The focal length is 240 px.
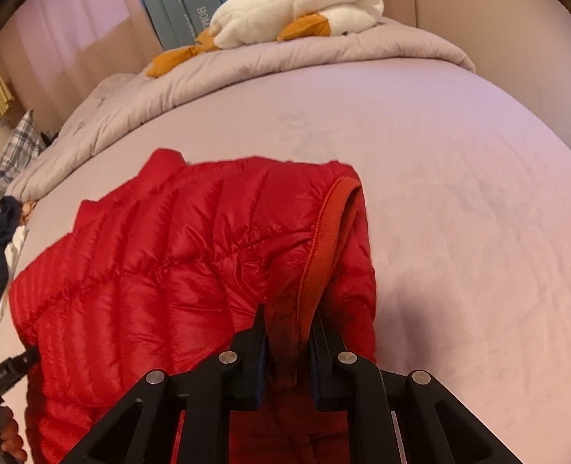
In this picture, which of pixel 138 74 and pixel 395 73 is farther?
pixel 138 74

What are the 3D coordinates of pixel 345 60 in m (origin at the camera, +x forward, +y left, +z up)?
(0.429, -0.126, 0.382)

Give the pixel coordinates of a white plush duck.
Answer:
(303,6)

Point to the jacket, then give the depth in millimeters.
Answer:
(153, 262), 143 millimeters

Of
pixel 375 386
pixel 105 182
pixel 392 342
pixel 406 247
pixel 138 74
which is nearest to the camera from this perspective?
pixel 375 386

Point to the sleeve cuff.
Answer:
(327,239)

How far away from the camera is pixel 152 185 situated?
0.213 metres

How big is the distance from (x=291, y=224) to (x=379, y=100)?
0.297m

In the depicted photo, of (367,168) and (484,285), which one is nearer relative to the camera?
(484,285)

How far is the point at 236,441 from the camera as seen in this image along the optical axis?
8.6 centimetres

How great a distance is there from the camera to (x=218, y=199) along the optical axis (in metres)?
0.153

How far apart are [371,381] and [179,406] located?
0.061m

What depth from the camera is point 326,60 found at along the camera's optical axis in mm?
434

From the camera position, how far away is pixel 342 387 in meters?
0.062

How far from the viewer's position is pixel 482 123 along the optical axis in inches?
9.12

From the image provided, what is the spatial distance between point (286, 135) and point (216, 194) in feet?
0.523

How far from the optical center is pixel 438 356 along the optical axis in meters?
0.110

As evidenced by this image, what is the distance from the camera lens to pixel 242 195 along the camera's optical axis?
144mm

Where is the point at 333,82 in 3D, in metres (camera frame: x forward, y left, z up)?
(0.363, -0.082, 0.262)

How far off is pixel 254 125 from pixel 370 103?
166 mm
